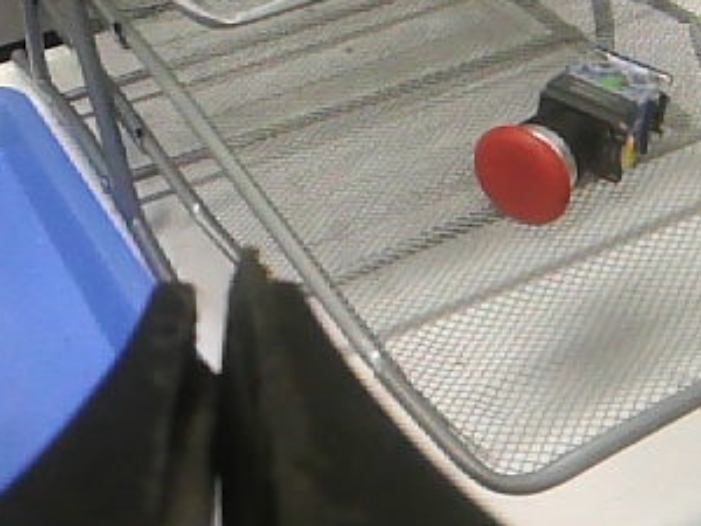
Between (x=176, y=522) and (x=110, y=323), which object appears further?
(x=110, y=323)

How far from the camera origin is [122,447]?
8.6 cm

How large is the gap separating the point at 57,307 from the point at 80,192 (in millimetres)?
57

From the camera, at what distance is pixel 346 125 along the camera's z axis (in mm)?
616

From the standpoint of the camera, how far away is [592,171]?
42.4cm

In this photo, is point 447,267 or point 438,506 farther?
point 447,267

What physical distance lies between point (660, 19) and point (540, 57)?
0.281 ft

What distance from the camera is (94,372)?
487 millimetres

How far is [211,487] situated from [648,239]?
46.8 cm

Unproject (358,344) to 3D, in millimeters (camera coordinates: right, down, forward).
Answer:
(2, 23, 337)

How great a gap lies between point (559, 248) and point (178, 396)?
45.4 centimetres

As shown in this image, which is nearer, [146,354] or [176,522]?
[176,522]

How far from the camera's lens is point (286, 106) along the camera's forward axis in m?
0.627

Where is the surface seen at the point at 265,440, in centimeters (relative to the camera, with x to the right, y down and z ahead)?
(-0.7, 1.4, 9.2)

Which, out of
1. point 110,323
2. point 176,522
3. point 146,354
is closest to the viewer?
point 176,522

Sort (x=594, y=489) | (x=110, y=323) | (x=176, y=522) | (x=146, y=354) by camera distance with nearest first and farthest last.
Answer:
1. (x=176, y=522)
2. (x=146, y=354)
3. (x=594, y=489)
4. (x=110, y=323)

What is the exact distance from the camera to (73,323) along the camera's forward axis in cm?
51.0

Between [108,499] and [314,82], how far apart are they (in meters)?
0.579

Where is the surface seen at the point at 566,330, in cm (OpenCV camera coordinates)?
(8.9, 2.7, 50.0)

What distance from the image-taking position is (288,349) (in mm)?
103

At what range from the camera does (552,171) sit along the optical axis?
0.401 m

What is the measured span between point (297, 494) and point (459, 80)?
0.579 m

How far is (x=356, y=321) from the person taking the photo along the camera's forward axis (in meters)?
0.343
